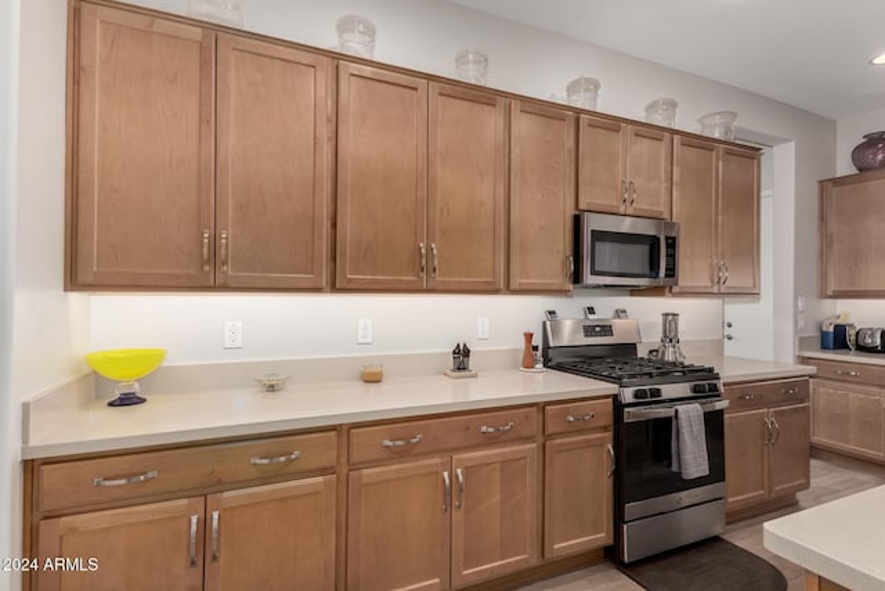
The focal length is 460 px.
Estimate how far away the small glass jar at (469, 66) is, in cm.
248.6
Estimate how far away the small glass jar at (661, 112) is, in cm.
309.8
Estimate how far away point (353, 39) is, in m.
2.210
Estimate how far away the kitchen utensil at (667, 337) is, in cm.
298.8
